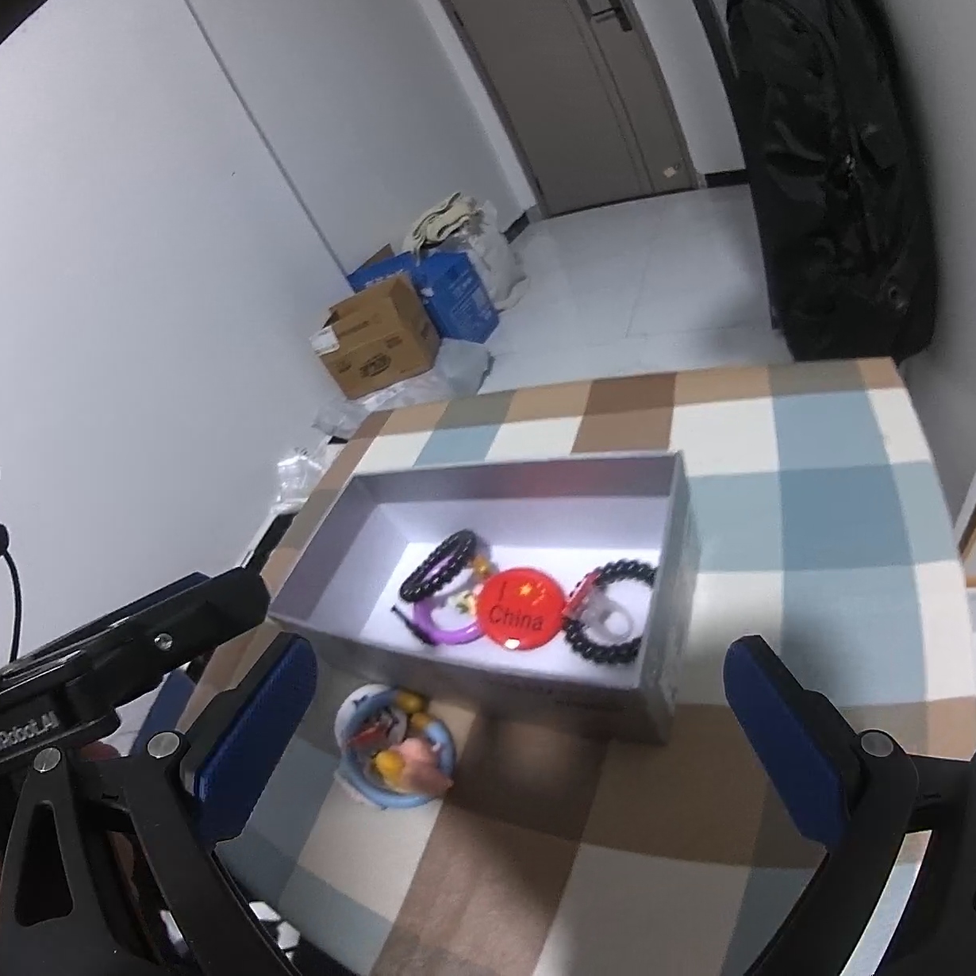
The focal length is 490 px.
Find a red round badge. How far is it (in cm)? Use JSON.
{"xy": [520, 601], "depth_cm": 22.4}
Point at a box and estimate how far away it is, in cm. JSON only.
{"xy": [379, 336], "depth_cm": 110.2}
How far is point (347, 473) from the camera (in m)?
0.39
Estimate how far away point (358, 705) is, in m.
0.22
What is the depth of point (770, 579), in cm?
19.3
